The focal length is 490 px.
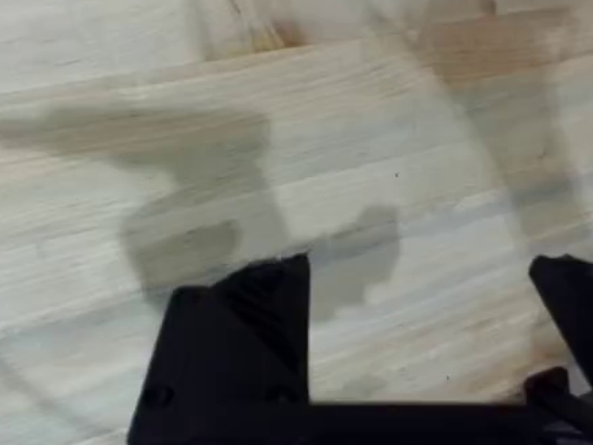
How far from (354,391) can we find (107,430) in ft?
0.607

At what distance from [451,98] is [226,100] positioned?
17.9cm

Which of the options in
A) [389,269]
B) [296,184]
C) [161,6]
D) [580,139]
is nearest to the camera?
[161,6]

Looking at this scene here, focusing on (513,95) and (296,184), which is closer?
(296,184)

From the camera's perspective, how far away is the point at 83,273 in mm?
324

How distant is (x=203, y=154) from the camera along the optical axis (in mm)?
337

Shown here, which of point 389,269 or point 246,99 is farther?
point 389,269

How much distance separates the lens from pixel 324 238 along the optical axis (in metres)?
0.370

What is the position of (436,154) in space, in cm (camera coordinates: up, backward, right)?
(5.4, -39.0, 11.2)

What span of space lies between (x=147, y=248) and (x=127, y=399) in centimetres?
10.6

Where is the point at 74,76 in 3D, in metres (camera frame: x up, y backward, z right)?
(0.090, -0.309, -0.137)

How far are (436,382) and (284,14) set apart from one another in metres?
0.316

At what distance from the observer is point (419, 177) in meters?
0.388

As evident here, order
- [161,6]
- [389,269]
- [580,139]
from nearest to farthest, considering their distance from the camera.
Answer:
[161,6], [389,269], [580,139]

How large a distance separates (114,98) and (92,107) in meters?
0.014

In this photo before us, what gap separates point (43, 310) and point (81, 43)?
169mm

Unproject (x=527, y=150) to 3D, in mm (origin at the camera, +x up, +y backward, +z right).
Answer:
(61, -416, 197)

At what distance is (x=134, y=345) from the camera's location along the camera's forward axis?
1.110 feet

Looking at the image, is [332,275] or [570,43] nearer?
[332,275]

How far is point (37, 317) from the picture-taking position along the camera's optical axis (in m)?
0.318

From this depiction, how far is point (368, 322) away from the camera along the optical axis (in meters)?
0.389

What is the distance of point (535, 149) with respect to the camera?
0.418 metres

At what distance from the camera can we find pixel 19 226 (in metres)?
0.310
